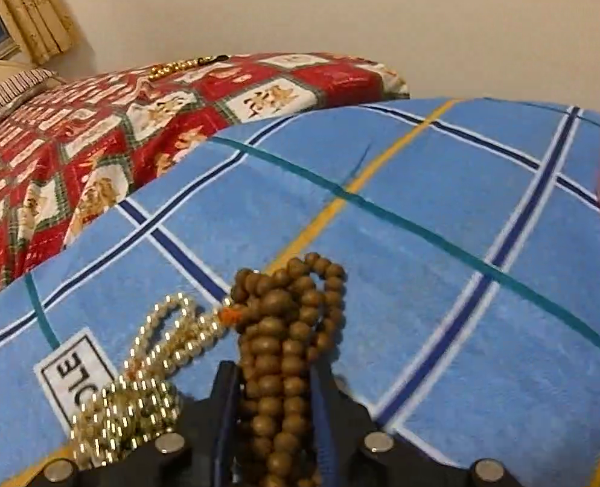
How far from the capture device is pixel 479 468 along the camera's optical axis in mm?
62

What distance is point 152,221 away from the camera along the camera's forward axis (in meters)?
0.199

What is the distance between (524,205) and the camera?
15.4 cm

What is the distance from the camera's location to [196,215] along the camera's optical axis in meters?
0.194

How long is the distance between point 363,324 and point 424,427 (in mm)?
45

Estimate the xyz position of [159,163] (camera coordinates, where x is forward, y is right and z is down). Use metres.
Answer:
(0.288, -0.115, -0.069)

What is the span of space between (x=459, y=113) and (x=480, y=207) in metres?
0.085

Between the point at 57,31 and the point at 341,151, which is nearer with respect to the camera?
the point at 341,151

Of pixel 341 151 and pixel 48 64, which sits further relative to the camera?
pixel 48 64

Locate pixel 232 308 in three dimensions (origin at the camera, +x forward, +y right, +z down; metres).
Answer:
(0.131, -0.024, 0.023)

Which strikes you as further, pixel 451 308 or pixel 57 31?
pixel 57 31

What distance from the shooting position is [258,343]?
4.45 inches

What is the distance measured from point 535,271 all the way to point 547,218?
1.34 inches

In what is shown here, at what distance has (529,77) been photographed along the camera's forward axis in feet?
3.029

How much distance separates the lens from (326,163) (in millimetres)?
198

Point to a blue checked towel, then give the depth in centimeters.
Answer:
[450,254], 14.6 centimeters

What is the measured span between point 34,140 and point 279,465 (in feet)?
2.389

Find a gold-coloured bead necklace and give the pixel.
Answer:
[141, 386]

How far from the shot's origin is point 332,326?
13.0 cm
